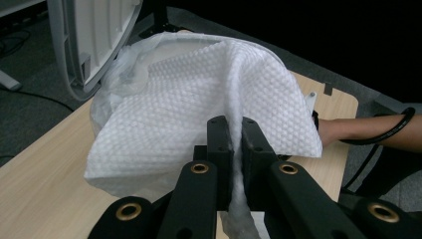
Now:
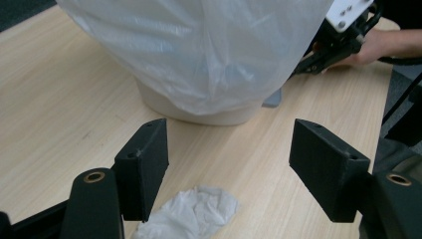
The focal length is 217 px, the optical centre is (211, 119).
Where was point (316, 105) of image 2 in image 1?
hidden
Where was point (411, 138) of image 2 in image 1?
[383, 189]
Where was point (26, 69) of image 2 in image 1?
[70, 161]
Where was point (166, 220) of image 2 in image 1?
out of view
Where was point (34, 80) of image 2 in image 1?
[77, 171]
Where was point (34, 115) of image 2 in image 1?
[78, 201]
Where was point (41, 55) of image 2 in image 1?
[80, 148]
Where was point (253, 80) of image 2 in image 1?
hidden
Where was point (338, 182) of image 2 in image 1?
on the gripper
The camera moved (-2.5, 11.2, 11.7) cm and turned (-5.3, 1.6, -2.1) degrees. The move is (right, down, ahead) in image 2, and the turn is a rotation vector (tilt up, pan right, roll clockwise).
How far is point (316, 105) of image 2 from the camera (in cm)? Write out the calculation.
In image 1: hidden, so can't triangulate
Estimated depth ≈ 34.2 cm
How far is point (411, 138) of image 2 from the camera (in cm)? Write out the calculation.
In image 1: (383, 189)
Lens distortion: small
With the camera's turn undone = (383, 189) rotated by (5.3, -1.6, 2.1) degrees = (367, 172)
Disparity in x = 367 − 411 = -44 px
Pixels from centre = 367 − 211 = 156 px
Depth = (focal length × move right − pixels from centre × move ahead) ÷ disparity = (217 × (-2.5) − 156 × 11.7) ÷ (-44) = (-542.5 − 1825.2) ÷ (-44) = -2367.7 ÷ (-44) = 53.8 cm
